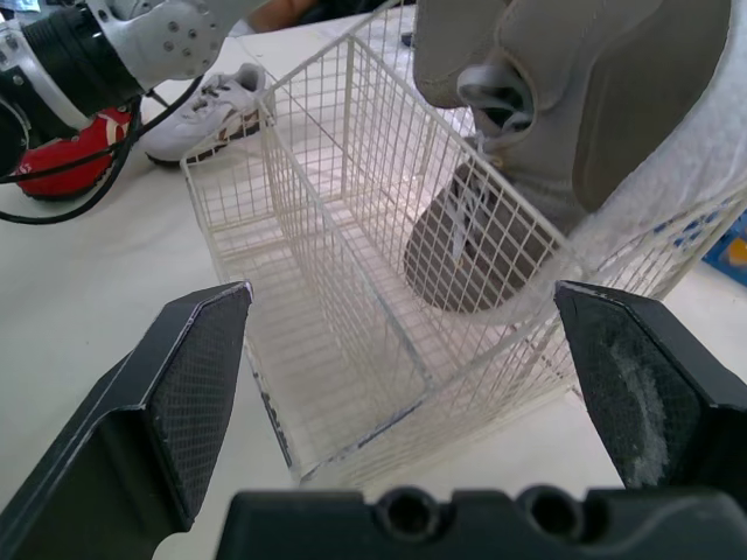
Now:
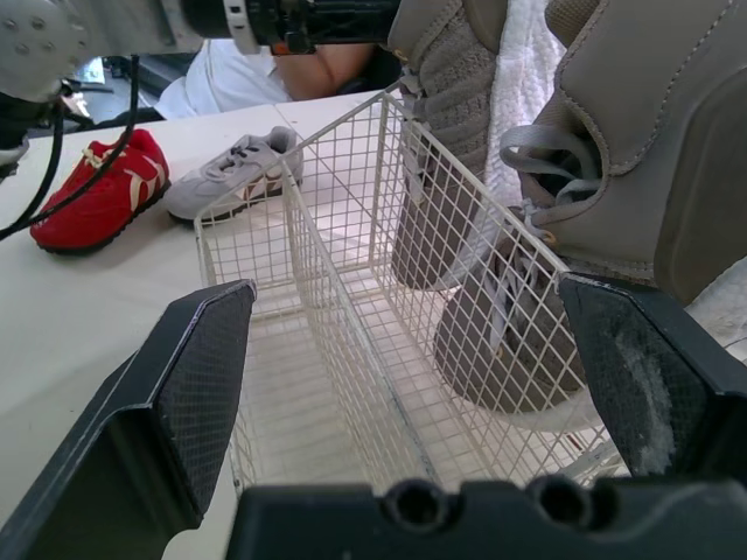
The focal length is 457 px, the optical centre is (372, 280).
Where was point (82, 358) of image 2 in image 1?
[87, 295]
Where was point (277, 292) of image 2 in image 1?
[259, 225]
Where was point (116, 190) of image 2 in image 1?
[92, 135]
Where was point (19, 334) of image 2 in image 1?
[22, 277]
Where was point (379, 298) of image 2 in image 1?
[354, 226]
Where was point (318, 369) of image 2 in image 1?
[305, 292]
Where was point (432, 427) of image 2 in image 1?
[409, 335]
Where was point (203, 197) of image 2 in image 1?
[180, 139]
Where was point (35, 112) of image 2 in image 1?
moved
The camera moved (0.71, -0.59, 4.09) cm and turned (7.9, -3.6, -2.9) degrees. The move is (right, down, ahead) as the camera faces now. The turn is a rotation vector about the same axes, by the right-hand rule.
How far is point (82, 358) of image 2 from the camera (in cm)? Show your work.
Match in image 1: (87, 295)
Lens distortion: small
With the camera's turn undone = (87, 295) rotated by (-7.9, 3.6, 2.9) degrees = (120, 344)
Disparity in x = 120 - 82 = 38 px
Pixels from centre = 120 - 372 = -252 px
Depth = (focal length * move right - pixels from centre * move ahead) / disparity = (457 * 0.71 - (-252) * 4.09) / 38 = (324.47 - (-1030.68)) / 38 = 1355.15 / 38 = 35.7 cm
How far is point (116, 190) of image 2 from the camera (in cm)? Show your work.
Match in image 1: (92, 135)
Lens distortion: small
With the camera's turn undone = (92, 135) rotated by (-7.9, 3.6, 2.9) degrees = (144, 193)
Disparity in x = 144 - 116 = 28 px
Pixels from centre = 144 - 372 = -228 px
Depth = (focal length * move right - pixels from centre * move ahead) / disparity = (457 * 0.71 - (-228) * 4.09) / 28 = (324.47 - (-932.52)) / 28 = 1256.99 / 28 = 44.9 cm
